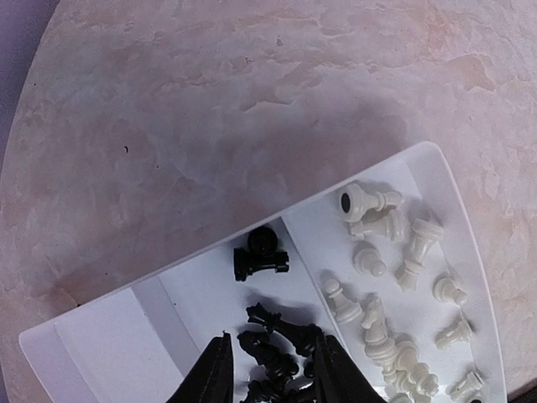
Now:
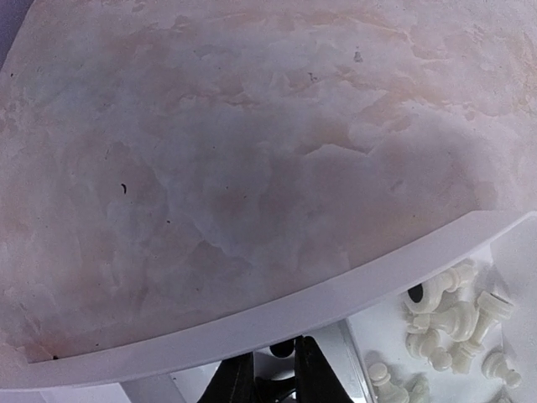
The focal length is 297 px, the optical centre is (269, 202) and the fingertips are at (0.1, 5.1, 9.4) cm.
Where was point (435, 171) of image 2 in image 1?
[345, 111]
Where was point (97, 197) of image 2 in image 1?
[107, 158]
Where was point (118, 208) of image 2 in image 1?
[123, 163]
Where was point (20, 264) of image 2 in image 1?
[46, 221]
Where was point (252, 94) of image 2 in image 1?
[209, 76]
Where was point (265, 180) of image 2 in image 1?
[220, 130]
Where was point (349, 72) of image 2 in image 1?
[273, 53]
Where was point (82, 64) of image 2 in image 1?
[91, 70]
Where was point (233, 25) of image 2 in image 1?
[194, 33]
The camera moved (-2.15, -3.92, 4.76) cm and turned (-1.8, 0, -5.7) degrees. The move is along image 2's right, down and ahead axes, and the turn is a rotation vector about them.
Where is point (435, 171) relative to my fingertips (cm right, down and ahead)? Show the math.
Match in image 1: (345, 111)
Lens distortion: too large to triangulate
Estimated depth ≈ 11.1 cm
Right of the camera ≈ 7.0 cm
Down from the camera ≈ -1.3 cm
Offset = (right, down, depth) - fingertips = (7.0, -1.3, 11.1) - (0.1, 5.1, 9.4) = (6.9, -6.4, 1.7) cm
Would the fingertips close on that exact spot? no
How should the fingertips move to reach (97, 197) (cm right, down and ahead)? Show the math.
Match in image 1: (107, 158)
Lens distortion: too large to triangulate
Estimated depth ≈ 11.3 cm
Right of the camera ≈ -7.4 cm
Down from the camera ≈ -0.2 cm
Offset = (right, down, depth) - fingertips = (-7.4, -0.2, 11.3) - (0.1, 5.1, 9.4) = (-7.5, -5.3, 1.9) cm
Would the fingertips close on that exact spot? no
